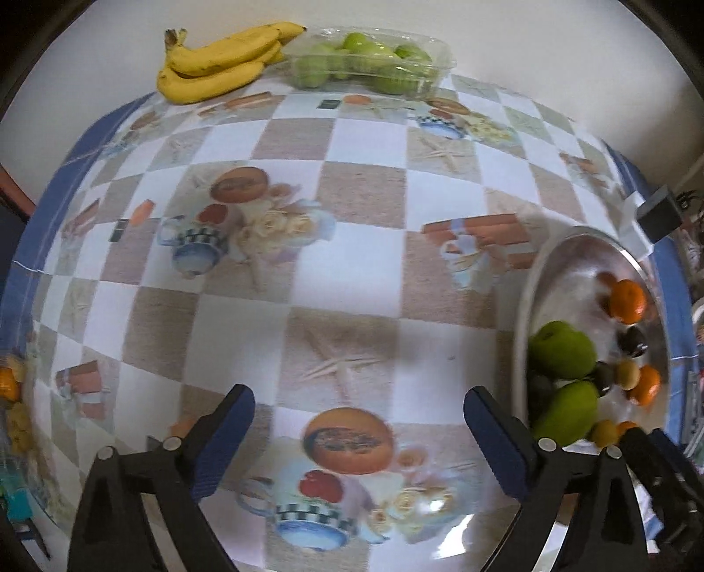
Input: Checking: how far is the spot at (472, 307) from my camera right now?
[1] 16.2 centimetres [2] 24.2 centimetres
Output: 1
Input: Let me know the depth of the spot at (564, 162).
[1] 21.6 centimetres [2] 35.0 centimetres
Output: 1
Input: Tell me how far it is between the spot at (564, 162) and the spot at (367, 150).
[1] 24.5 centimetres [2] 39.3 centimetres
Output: 1
